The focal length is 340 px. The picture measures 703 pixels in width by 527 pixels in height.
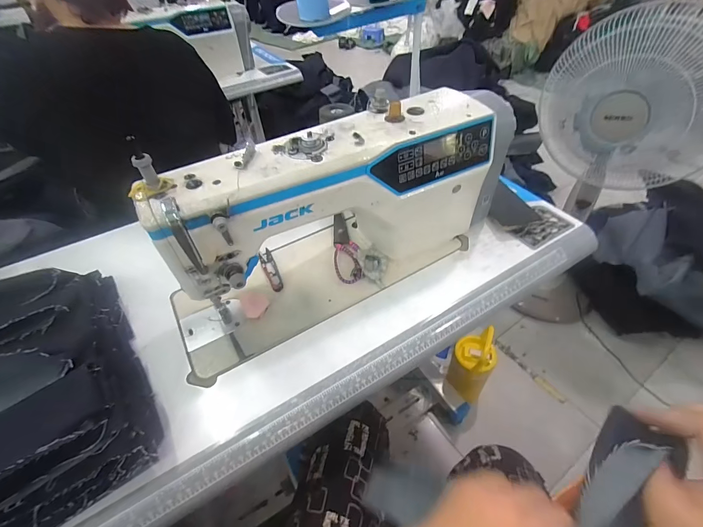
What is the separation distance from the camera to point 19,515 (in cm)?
30.6

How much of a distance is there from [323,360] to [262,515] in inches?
27.29

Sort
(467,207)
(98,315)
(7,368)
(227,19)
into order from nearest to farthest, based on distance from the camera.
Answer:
(7,368) → (98,315) → (467,207) → (227,19)

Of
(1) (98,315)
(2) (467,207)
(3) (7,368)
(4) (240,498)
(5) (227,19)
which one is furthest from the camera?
(5) (227,19)

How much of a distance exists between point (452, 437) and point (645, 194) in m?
1.08

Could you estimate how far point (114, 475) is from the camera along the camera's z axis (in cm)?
33.4

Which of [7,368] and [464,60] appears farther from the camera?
[464,60]

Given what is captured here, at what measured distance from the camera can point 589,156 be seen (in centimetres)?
88.5

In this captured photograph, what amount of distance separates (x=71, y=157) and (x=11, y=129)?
0.15 m

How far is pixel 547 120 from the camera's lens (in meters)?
0.94

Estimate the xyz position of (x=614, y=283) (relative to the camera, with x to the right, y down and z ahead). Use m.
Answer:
(0.863, 0.065, 1.111)

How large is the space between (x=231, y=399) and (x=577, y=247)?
0.59m

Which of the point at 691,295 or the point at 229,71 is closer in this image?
the point at 691,295

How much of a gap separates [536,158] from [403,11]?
1223 millimetres

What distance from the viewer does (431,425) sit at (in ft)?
3.32

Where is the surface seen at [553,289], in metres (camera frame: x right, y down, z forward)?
(0.734, 0.093, 1.227)

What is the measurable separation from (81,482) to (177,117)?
2.850 feet

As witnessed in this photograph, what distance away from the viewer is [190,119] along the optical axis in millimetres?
928

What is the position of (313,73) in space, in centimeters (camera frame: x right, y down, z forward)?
(-24.7, -124.4, 221.6)

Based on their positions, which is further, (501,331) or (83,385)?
(501,331)

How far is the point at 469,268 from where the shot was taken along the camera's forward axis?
54.8 centimetres

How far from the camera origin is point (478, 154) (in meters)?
0.47

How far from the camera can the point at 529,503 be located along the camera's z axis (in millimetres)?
246
